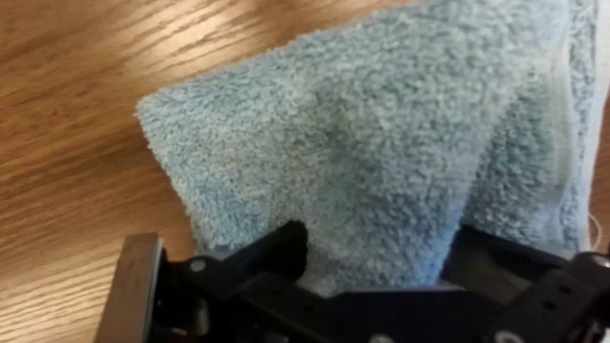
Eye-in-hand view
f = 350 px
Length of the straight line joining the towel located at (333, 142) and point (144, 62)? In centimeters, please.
~8.4 cm
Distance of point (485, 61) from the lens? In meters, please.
0.107 m or so.
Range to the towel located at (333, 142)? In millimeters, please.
Roughly 124 mm from the viewpoint.
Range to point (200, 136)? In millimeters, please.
Looks like 135 mm.
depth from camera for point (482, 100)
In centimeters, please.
About 11.0 cm.
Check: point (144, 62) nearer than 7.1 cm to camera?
no
